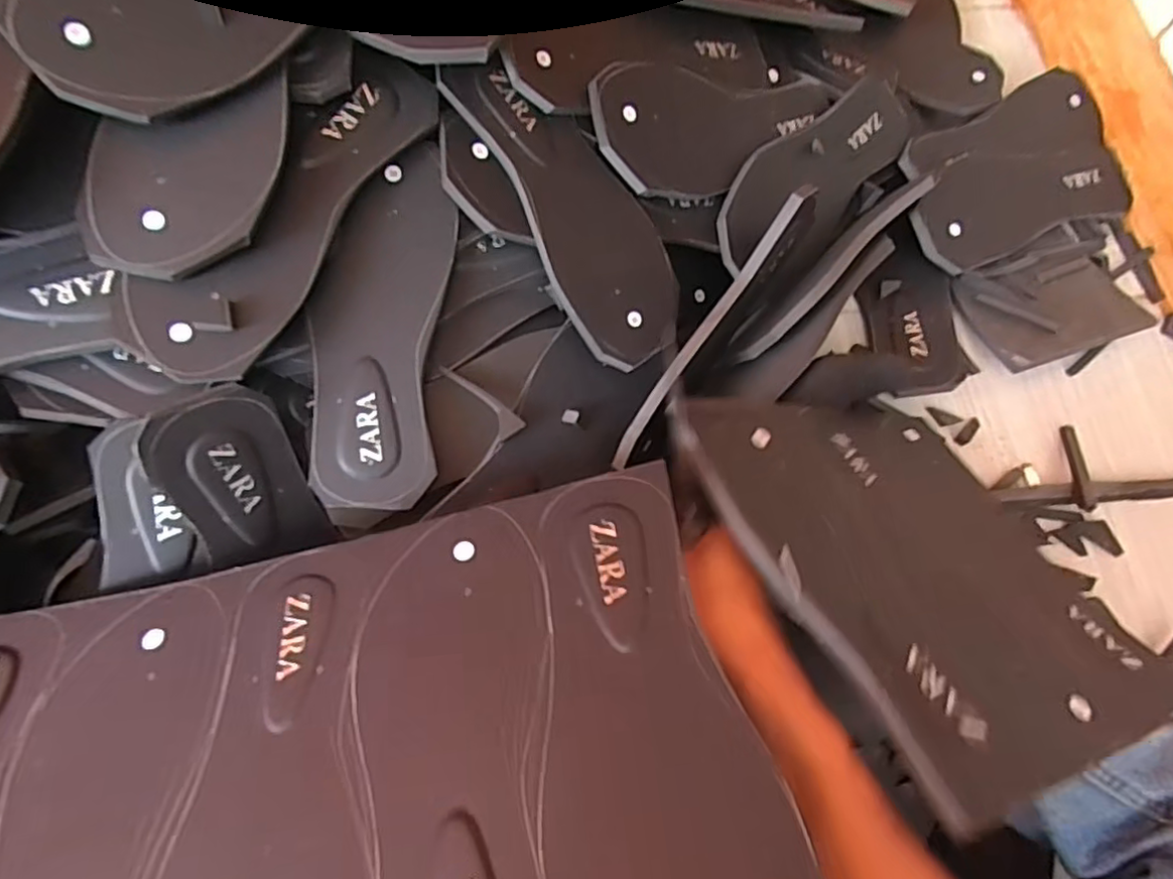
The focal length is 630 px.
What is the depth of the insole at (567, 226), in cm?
46.0
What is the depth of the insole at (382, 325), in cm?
43.1
